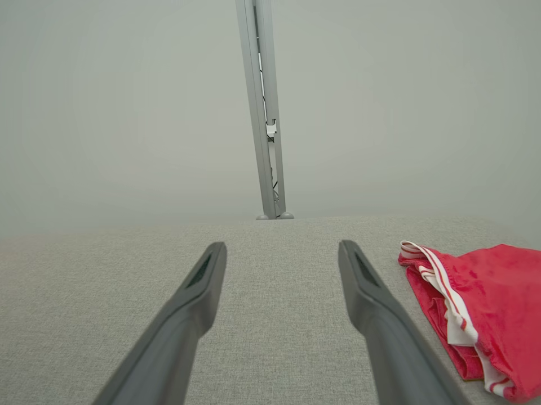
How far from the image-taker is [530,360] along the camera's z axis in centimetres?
18.1

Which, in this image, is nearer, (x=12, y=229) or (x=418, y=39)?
(x=418, y=39)

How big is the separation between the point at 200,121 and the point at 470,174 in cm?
71.6

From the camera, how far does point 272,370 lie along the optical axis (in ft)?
0.737

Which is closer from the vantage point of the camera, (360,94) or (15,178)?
(360,94)

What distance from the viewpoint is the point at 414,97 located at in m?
0.664

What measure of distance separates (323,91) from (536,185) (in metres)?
0.620

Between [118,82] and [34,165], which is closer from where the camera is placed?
[118,82]

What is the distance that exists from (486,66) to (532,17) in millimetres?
123

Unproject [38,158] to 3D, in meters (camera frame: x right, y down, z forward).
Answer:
(-0.661, -0.126, 0.807)

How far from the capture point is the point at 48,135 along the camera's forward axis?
77.7cm

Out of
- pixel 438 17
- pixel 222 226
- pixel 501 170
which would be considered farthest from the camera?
pixel 501 170

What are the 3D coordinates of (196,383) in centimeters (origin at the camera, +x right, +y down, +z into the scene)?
(-6.2, 15.2, 22.1)

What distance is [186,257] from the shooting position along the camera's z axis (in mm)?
398

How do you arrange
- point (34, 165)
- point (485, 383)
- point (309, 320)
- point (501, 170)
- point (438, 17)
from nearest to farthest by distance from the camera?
point (485, 383), point (309, 320), point (438, 17), point (501, 170), point (34, 165)

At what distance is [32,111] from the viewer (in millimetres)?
754

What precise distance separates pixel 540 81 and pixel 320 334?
2.573ft

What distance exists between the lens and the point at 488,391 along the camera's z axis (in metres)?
0.186

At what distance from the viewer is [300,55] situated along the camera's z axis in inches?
26.04

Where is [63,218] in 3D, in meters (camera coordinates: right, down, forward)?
(-0.651, 0.051, 0.883)

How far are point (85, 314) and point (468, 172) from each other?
0.858 metres

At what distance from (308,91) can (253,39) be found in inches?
6.64

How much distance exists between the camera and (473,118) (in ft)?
2.180
